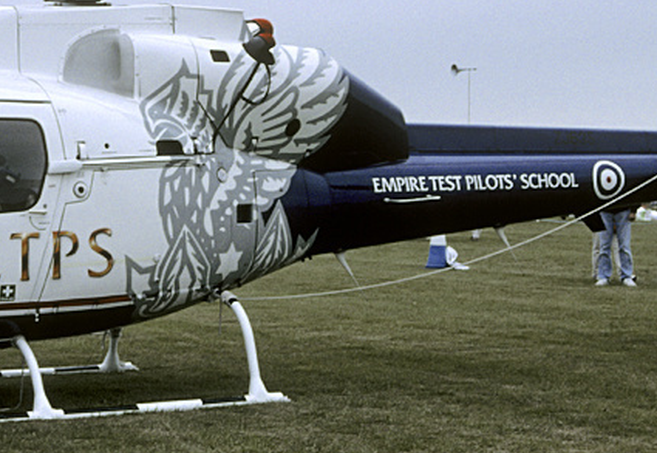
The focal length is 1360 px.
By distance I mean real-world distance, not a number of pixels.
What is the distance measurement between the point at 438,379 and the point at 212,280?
6.61 ft

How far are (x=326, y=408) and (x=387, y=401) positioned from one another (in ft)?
1.75

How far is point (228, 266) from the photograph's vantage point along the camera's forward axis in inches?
361

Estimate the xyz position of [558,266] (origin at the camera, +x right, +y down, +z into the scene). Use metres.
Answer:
(3.62, 0.63, 21.97)

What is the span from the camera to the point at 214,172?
9.00 meters

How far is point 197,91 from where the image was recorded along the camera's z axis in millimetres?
8869

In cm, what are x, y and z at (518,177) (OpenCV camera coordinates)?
(145, -38, 1061)

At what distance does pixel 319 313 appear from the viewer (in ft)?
48.3

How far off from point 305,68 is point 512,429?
2902 millimetres

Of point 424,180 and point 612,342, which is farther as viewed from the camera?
point 612,342

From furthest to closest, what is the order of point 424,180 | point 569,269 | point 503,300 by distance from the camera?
point 569,269, point 503,300, point 424,180

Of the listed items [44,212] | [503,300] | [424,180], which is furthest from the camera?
[503,300]

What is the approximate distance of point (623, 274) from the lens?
60.9 ft

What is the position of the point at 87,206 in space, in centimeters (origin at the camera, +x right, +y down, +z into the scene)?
(-149, -12, 833)

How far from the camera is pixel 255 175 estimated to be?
9.28m

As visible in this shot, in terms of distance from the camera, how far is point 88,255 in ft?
27.5

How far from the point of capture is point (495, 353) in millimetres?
11649

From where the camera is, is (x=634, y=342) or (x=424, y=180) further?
(x=634, y=342)

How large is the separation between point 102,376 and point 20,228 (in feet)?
7.52

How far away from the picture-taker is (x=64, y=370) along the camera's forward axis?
384 inches

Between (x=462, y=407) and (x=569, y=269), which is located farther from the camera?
(x=569, y=269)

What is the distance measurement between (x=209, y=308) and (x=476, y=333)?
3.88 metres

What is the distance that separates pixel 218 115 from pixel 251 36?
0.61 metres
